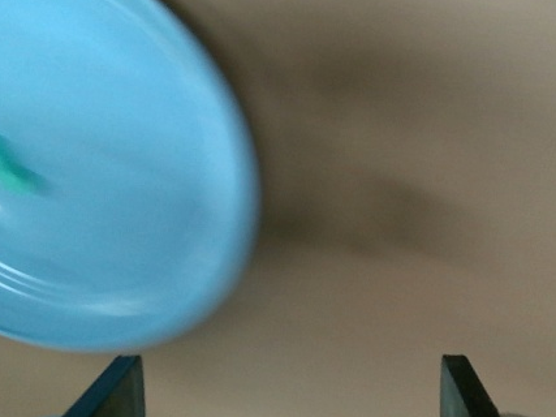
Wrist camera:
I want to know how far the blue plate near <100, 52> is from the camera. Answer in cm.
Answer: It's roughly 21.8 centimeters from the lens.
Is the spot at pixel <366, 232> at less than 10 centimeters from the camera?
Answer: No
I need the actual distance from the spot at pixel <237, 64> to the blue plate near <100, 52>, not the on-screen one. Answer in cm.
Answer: Looks like 5.8 centimeters.
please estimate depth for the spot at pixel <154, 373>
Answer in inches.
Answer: That's 12.1 inches.
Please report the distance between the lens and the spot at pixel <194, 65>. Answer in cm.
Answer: Roughly 20.2 centimeters from the viewpoint.
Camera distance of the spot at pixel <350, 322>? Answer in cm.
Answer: Roughly 26.8 centimeters from the viewpoint.
